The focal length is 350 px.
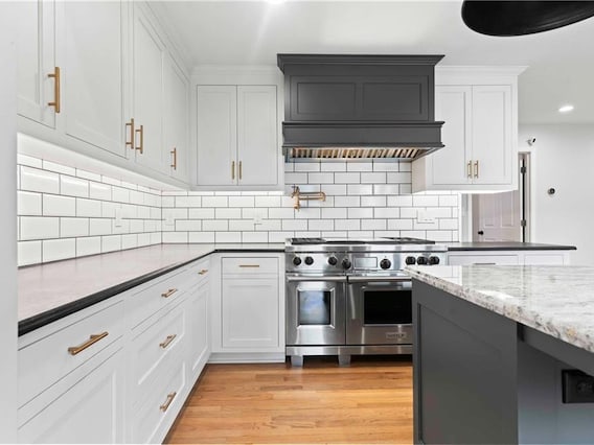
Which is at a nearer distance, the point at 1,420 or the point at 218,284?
the point at 1,420

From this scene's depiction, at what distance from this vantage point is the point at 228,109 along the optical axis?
303cm

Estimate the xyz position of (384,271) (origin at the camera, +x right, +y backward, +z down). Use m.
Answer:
(0.69, -2.79, 0.38)

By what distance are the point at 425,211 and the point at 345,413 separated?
2.07 m

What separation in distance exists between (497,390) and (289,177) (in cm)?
263

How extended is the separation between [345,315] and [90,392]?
6.61 feet

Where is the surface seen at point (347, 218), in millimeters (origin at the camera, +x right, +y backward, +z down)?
(488, -3395, -36)

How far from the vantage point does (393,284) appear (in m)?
2.76

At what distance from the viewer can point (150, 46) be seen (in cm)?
213

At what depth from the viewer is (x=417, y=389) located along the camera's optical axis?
1.44 metres

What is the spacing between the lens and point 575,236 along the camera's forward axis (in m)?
5.38

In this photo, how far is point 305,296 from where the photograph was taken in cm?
275

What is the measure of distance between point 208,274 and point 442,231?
225 cm

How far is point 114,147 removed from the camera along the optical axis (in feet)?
5.48

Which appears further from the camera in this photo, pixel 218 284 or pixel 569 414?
pixel 218 284

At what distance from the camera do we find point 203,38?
2545mm

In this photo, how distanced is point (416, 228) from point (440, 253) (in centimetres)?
66

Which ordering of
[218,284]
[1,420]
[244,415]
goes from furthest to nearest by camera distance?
[218,284] > [244,415] > [1,420]

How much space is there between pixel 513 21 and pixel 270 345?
245 centimetres

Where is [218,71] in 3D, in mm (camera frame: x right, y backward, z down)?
(-679, -3013, -1298)

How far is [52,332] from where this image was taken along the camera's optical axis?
0.83 metres

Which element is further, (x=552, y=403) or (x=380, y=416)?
(x=380, y=416)

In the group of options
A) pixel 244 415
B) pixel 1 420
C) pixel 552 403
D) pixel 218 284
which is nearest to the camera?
pixel 1 420
